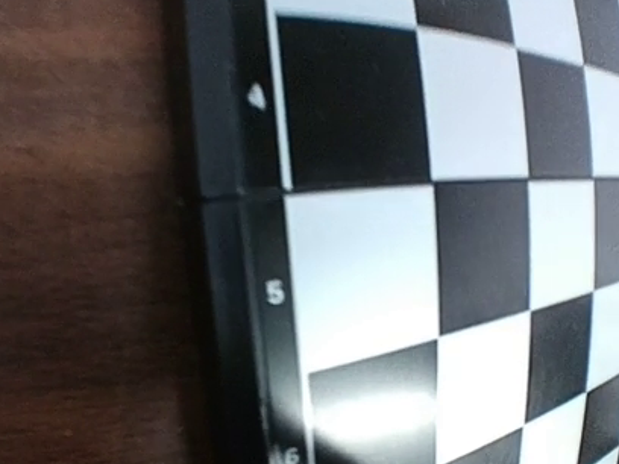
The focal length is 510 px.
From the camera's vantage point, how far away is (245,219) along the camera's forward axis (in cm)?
8.3

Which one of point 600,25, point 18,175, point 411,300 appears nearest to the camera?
point 18,175

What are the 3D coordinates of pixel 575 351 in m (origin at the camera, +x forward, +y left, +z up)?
(0.131, -0.077, -0.032)

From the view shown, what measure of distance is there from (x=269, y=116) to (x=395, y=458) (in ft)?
0.242

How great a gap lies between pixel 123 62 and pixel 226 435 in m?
0.071

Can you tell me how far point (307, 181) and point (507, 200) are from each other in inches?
2.06

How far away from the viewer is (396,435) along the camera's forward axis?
0.329 feet

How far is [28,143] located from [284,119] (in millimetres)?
45

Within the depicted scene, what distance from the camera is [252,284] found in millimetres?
84

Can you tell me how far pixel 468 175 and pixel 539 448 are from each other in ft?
0.267

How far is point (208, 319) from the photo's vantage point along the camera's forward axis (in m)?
0.085

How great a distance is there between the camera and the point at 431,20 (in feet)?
0.332

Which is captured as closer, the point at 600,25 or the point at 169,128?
the point at 169,128

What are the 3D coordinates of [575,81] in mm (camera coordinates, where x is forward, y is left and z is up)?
(127, -74, 44)

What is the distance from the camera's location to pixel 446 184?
10.4cm

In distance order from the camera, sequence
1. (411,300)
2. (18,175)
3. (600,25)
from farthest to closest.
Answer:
(600,25), (411,300), (18,175)

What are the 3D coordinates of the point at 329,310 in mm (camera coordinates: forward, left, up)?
(91, -4, -14)

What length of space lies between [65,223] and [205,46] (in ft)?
0.127

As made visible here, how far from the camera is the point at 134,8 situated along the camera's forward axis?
87mm

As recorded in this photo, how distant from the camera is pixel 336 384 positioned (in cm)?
9.3

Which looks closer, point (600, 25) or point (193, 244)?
point (193, 244)

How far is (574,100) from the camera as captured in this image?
12.6 centimetres
